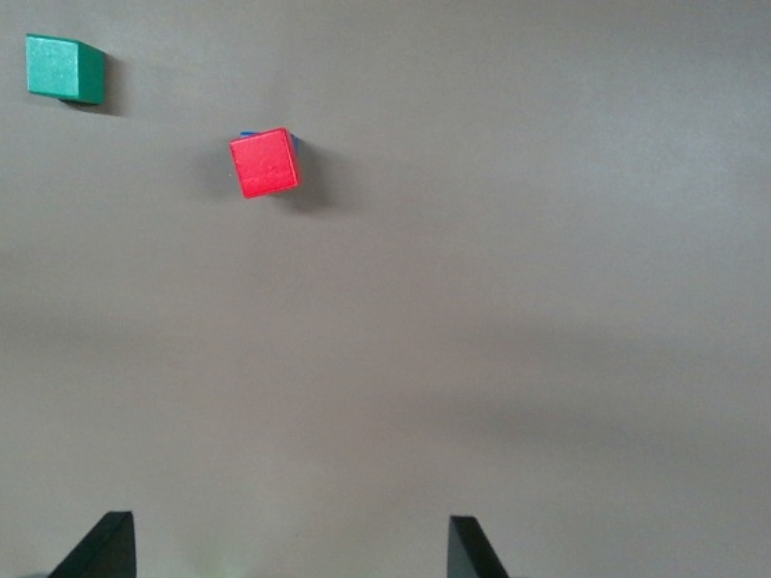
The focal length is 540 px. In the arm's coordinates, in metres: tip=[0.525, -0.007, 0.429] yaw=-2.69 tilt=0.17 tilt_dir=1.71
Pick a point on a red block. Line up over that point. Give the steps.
Red block: pixel (265, 162)
Spot straight below the gripper: (338, 281)
Offset right in the image ≈ -0.058 m
Offset up in the image ≈ 0.121 m
Image right, in the arm's axes = (cos(yaw), sin(yaw)) = (cos(-2.69), sin(-2.69)) = (-0.900, -0.436)
Image up, in the arm's axes = (-sin(yaw), cos(yaw)) = (0.436, -0.900)
Move = offset right × image right + offset up × image up = -0.058 × (-0.900, -0.436) + 0.121 × (0.436, -0.900) = (0.105, -0.084) m
New position = tip + move = (0.525, -0.007) + (0.105, -0.084) = (0.630, -0.091) m
Distance to move = √(0.105² + (-0.084)²) = 0.134 m
Lined up before the move (within 0.02 m)? 0.134 ≥ 0.02, so no
